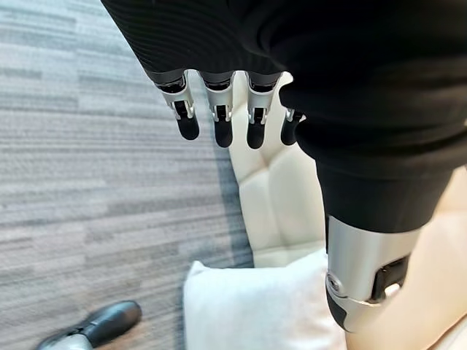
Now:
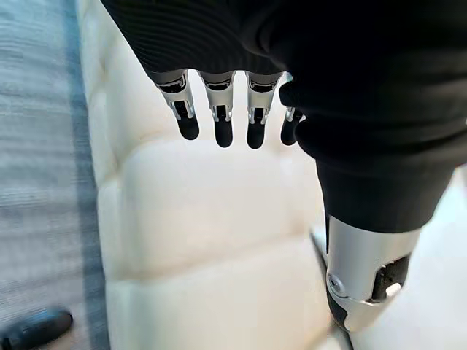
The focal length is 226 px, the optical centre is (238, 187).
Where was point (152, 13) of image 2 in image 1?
on the gripper
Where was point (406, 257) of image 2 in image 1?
on the gripper
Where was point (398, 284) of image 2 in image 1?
on the gripper
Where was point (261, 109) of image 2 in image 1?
on the gripper
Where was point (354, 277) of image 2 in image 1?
on the gripper
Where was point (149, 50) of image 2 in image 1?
on the gripper
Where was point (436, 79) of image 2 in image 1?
on the gripper
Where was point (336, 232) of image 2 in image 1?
on the gripper
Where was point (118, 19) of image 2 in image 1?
on the gripper
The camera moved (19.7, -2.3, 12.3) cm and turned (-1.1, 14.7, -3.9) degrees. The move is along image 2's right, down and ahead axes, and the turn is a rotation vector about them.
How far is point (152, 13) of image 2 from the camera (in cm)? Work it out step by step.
Same point in image 1: it moves with the camera, so can't triangulate
Depth ~ 6.5 cm
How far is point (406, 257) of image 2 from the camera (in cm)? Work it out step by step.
Same point in image 1: it moves with the camera, so can't triangulate
Depth ~ 6.2 cm
